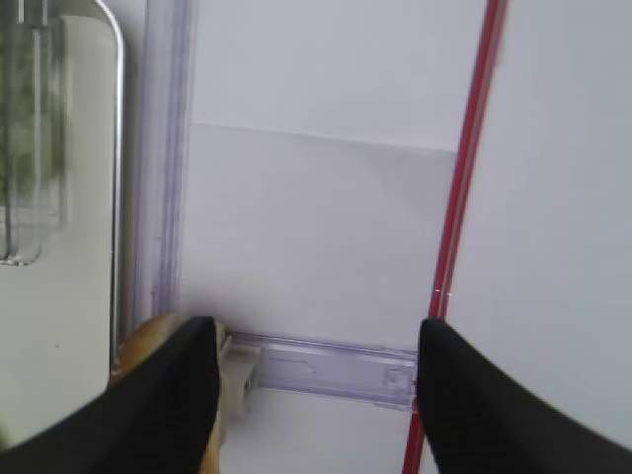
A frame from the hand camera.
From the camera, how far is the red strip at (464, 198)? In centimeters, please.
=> 27.3
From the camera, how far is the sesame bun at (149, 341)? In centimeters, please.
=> 23.6
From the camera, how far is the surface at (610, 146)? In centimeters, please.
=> 26.3
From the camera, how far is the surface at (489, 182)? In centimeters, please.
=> 27.1
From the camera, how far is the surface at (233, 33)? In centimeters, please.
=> 26.1
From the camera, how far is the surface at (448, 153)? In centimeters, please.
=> 26.8
